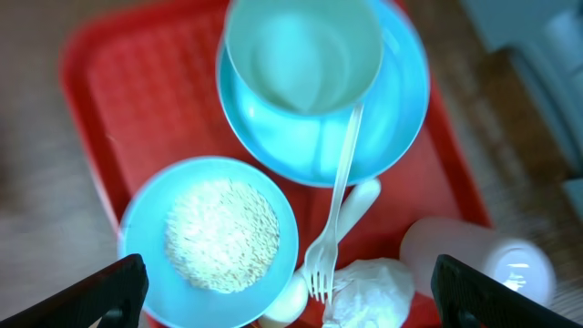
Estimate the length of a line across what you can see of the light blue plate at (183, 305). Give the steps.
Physical size ≈ 12.8 cm
Opposite edges: (119, 242), (298, 242)
Size in the image = 298 − 119 = 179 px
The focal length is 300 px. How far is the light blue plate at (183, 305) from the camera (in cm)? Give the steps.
Depth = focal length × physical size ÷ size in the image = 300 × 12.8 ÷ 179 = 21.5 cm
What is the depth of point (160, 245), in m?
0.232
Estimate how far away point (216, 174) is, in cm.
24.5
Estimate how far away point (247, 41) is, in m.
0.246
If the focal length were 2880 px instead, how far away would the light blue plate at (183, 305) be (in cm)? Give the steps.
Depth = focal length × physical size ÷ size in the image = 2880 × 12.8 ÷ 179 = 205.9 cm
